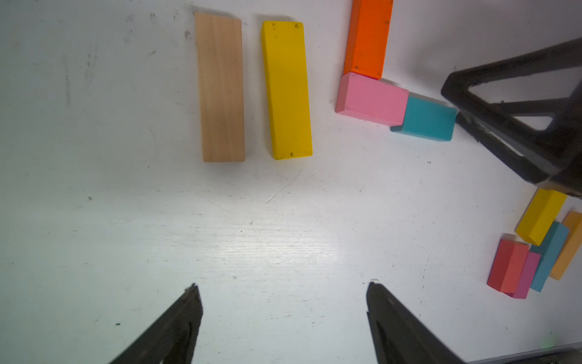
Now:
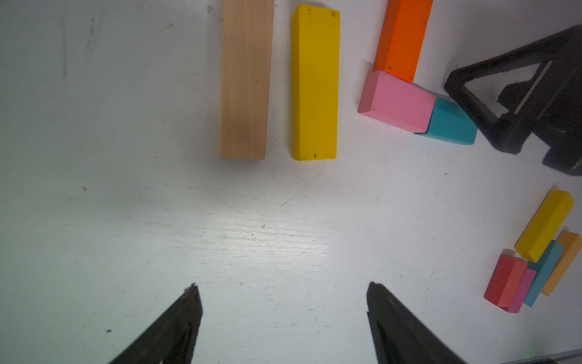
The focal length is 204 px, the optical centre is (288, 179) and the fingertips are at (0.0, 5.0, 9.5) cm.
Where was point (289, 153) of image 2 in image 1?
[269, 154]
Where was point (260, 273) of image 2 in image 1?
[252, 267]
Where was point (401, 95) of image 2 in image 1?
[372, 92]
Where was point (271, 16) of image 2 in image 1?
[239, 33]
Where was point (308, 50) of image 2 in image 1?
[276, 60]
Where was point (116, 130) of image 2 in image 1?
[113, 145]
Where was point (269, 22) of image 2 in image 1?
[238, 39]
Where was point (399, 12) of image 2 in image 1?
[360, 17]
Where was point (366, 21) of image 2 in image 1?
[332, 28]
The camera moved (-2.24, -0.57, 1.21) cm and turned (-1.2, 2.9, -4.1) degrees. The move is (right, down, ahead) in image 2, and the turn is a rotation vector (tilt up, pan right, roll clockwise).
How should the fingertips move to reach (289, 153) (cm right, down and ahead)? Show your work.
In image 1: (269, 154)
Lens distortion: small
With the camera's turn undone = (269, 154) rotated by (1.2, -2.9, 4.1) degrees = (260, 148)
Disparity in x = 260 - 289 = -29 px
Pixels from centre = 260 - 288 = -28 px
Depth = (focal length * move right - pixels from centre * move ahead) / disparity = (204 * (-2.24) - (-28) * 1.21) / (-29) = (-456.96 - (-33.88)) / (-29) = -423.08 / (-29) = 14.6 cm
Right of the camera = (x - centre x) * depth / focal length = (289 - 288) * 14.6 / 204 = 0.1 cm
Down from the camera = (y - centre y) * depth / focal length = (153 - 179) * 14.6 / 204 = -1.9 cm
Offset = (right, down, depth) - fingertips = (0.1, -1.9, 14.6) - (0.0, 5.0, 9.5) = (0.1, -6.9, 5.1) cm
Would closing now pinch that exact spot? no
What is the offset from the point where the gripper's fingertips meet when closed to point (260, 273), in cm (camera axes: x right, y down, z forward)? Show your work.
In image 1: (252, 267)
Lens distortion: small
With the camera's turn undone = (252, 267) rotated by (1.2, -2.9, 4.1) degrees = (236, 260)
Disparity in x = 236 - 260 = -24 px
Pixels from centre = 236 - 288 = -52 px
Depth = (focal length * move right - pixels from centre * move ahead) / disparity = (204 * (-2.24) - (-52) * 1.21) / (-24) = (-456.96 - (-62.92)) / (-24) = -394.04 / (-24) = 16.4 cm
Right of the camera: about -2.2 cm
Down from the camera: about 7.0 cm
Offset = (right, down, depth) - fingertips = (-2.2, 7.0, 16.4) - (0.0, 5.0, 9.5) = (-2.2, 2.0, 6.9) cm
Would closing now pinch that exact spot? no
